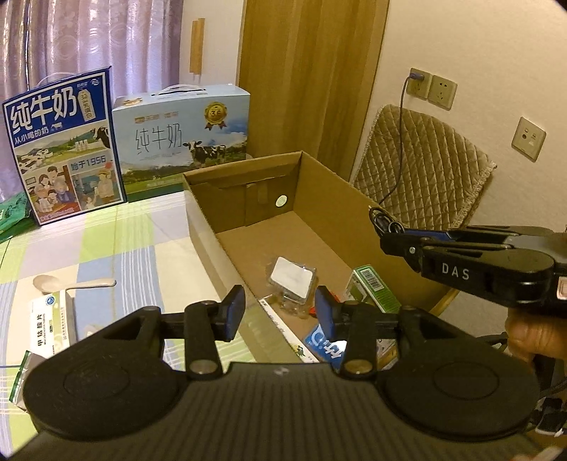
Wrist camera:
- point (365, 21) distance from viewpoint (cm): 60.8
- distance between point (161, 81) and point (295, 140) (cm): 85.3
- point (295, 140) rearward offset from point (187, 382) (cm): 72.6
- depth of point (376, 160) (cm): 80.4
- more distant: point (161, 81) or point (195, 257): point (161, 81)
- line length point (365, 21) to point (195, 257) (cm): 82.6
- point (59, 226) camera range (cm): 39.6
